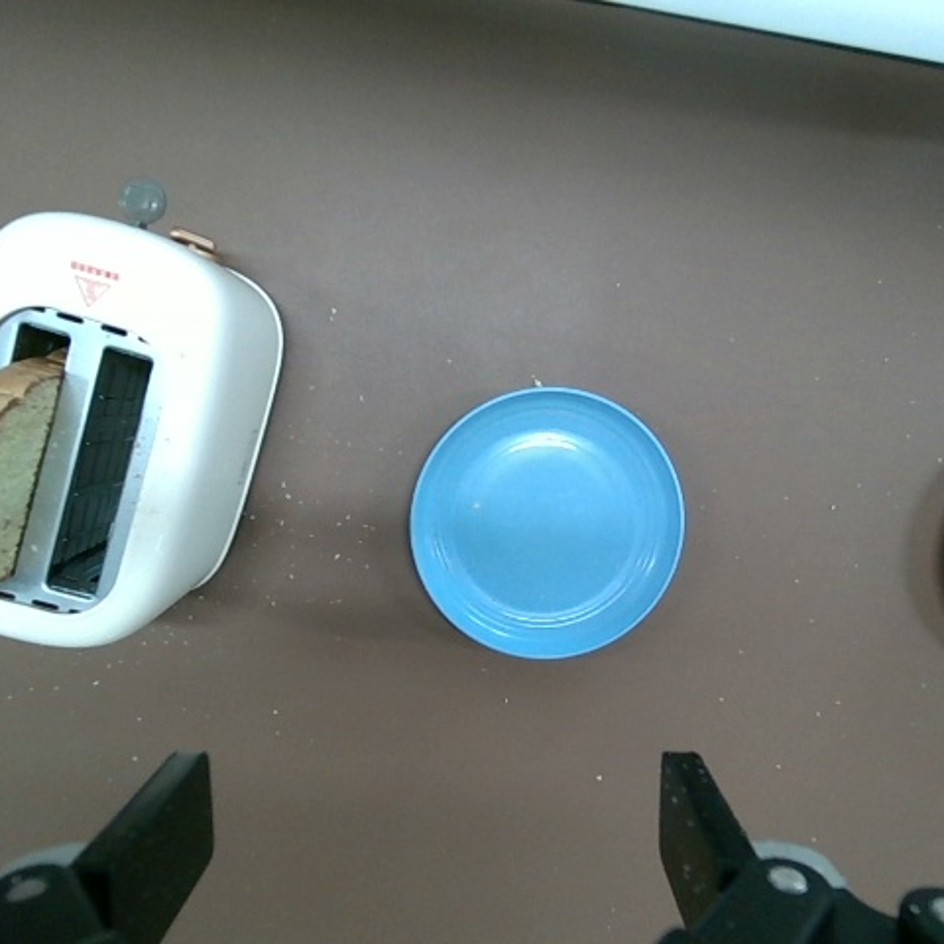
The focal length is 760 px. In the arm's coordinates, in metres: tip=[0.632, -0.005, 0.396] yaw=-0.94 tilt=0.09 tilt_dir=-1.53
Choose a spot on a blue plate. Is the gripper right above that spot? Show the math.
Blue plate: pixel (547, 520)
Where the gripper would land: (431, 494)
Offset right in the picture ≈ 0.085 m
Offset up in the picture ≈ -0.023 m
Picture right, in the arm's axes = (cos(yaw), sin(yaw)) = (cos(-0.94), sin(-0.94)) = (0.590, -0.808)
Picture up, in the arm's axes = (-sin(yaw), cos(yaw)) = (0.808, 0.590)
Move = offset right · picture right + offset up · picture up = 0.085 · (0.590, -0.808) + (-0.023) · (0.808, 0.590) = (0.032, -0.082) m
New position = tip + move = (0.632, -0.005) + (0.032, -0.082) = (0.664, -0.087) m
Length of the move = √(0.032² + (-0.082)²) = 0.088 m
Lined up (within 0.02 m)? 0.088 ≥ 0.02, so no
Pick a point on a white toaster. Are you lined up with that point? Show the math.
White toaster: pixel (205, 394)
Where the gripper would land: (431, 494)
Offset right in the picture ≈ -0.113 m
Offset up in the picture ≈ 0.078 m
Picture right, in the arm's axes = (cos(yaw), sin(yaw)) = (cos(-0.94), sin(-0.94)) = (0.590, -0.808)
Picture up, in the arm's axes = (-sin(yaw), cos(yaw)) = (0.808, 0.590)
Move = offset right · picture right + offset up · picture up = -0.113 · (0.590, -0.808) + 0.078 · (0.808, 0.590) = (-0.004, 0.137) m
New position = tip + move = (0.632, -0.005) + (-0.004, 0.137) = (0.628, 0.132) m
Length of the move = √((-0.004)² + 0.137²) = 0.137 m
Lined up (within 0.02 m)? 0.137 ≥ 0.02, so no
